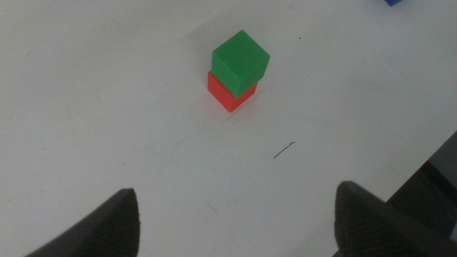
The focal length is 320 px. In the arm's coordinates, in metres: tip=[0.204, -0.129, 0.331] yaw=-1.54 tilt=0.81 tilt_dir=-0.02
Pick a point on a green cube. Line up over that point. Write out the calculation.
Green cube: pixel (240, 57)
Spot straight below the gripper: (226, 255)
Gap right in the image ≈ 0.020 m
Gap up in the image ≈ 0.197 m
Image right, in the arm's axes = (cos(yaw), sin(yaw)) = (cos(-1.54), sin(-1.54)) = (0.031, -1.000)
Image up, in the arm's axes = (-sin(yaw), cos(yaw)) = (1.000, 0.031)
Move = gap right * image right + gap up * image up = 0.020 * (0.031, -1.000) + 0.197 * (1.000, 0.031) = (0.198, -0.014) m
Goal = tip + move = (0.204, -0.129) + (0.198, -0.014) = (0.402, -0.143) m
Length of the move = sqrt(0.198^2 + (-0.014)^2) = 0.198 m
Lined up to begin with (within 0.02 m)? 0.198 >= 0.02, so no
